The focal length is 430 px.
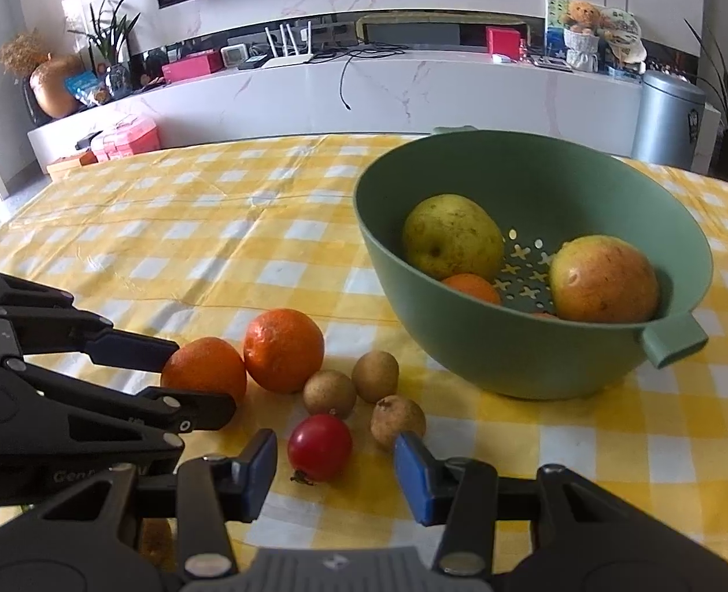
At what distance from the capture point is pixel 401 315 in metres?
0.207

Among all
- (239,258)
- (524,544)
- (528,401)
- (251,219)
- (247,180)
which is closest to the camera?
(524,544)

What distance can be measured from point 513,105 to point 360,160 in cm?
127.8

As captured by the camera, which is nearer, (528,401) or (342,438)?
(342,438)

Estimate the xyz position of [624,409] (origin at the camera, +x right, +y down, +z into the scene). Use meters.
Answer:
(0.141, 0.057, 0.196)

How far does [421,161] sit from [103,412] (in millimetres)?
231

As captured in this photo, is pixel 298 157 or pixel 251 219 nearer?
pixel 251 219

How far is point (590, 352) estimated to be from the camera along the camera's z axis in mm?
149

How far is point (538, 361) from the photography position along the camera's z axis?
16.2cm

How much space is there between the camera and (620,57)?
1.314m

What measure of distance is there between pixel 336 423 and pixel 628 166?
24.2cm

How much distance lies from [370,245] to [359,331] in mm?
79

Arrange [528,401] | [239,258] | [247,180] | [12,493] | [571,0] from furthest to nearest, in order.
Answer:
[571,0] → [247,180] → [239,258] → [528,401] → [12,493]

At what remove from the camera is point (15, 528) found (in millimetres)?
46

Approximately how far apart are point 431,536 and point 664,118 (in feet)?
5.046

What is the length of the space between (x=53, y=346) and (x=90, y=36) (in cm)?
229.3

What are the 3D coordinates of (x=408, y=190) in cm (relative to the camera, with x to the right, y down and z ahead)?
(2.8, -6.6, 26.6)

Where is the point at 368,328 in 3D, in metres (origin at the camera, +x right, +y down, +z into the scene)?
(0.002, 0.019, 0.255)

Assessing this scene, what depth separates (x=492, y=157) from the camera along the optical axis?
0.936ft

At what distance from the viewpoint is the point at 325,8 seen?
5.040 ft

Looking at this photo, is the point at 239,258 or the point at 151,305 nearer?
the point at 151,305

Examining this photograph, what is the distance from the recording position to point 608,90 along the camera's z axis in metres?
1.296

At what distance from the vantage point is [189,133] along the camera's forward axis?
1742 millimetres
